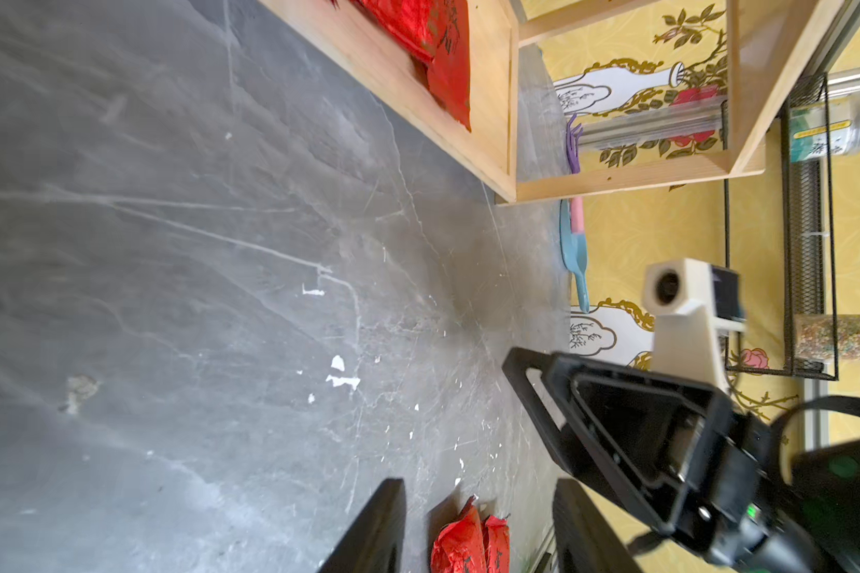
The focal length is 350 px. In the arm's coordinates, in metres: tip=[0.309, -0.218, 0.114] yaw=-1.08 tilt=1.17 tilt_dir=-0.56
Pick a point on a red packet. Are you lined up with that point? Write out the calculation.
Red packet: pixel (449, 70)
Spot straight below the gripper: (236, 433)
Error right in the picture: about 0.102 m
Error up in the picture: about 0.187 m
Picture right, in the arm's axes = (cos(yaw), sin(yaw)) = (cos(-1.08), sin(-1.08)) = (0.471, -0.882)
Picture up, in the arm's axes = (-sin(yaw), cos(yaw)) = (0.882, 0.471)
Move = error right * picture right + error up * picture up = 0.102 * (0.471, -0.882) + 0.187 * (0.882, 0.471) = (0.213, -0.002) m
Goal = tip + move = (0.309, -0.218) + (0.213, -0.002) = (0.522, -0.220) m
Distance to move = sqrt(0.213^2 + (-0.002)^2) = 0.213 m
Lined up (within 0.02 m)? 0.213 >= 0.02, so no
